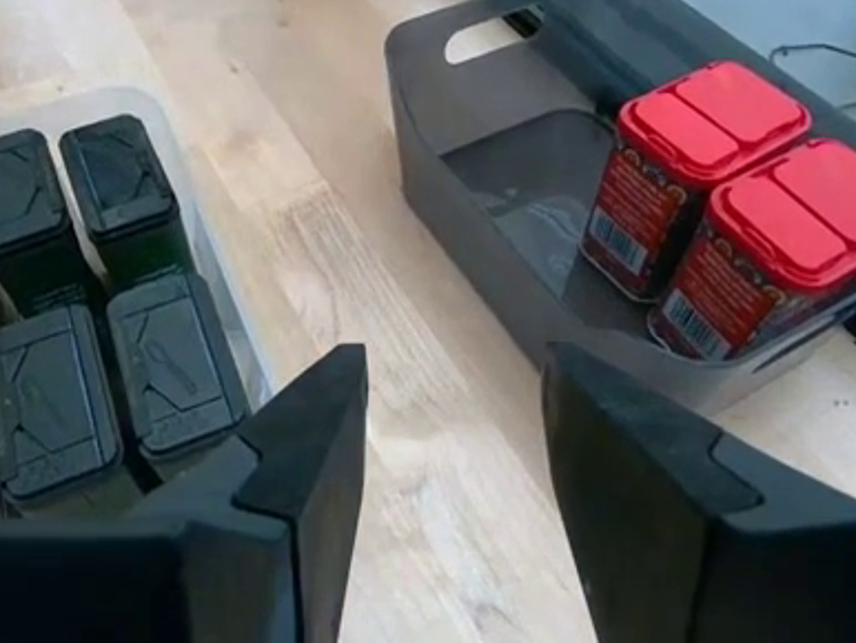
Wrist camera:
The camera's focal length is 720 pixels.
| the dark grey tray at (502, 131) width (centimetres) | 20.7 |
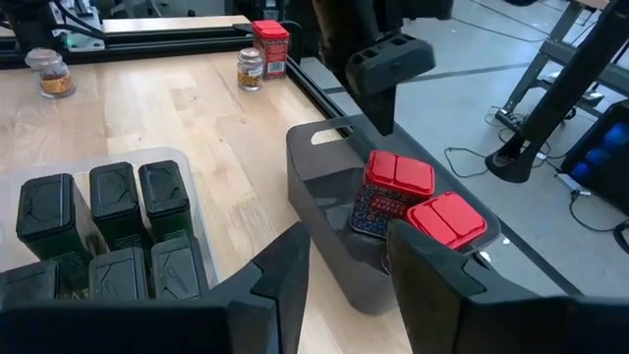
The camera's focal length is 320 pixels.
| the jar at (44, 60) width (centimetres) | 4.2 |
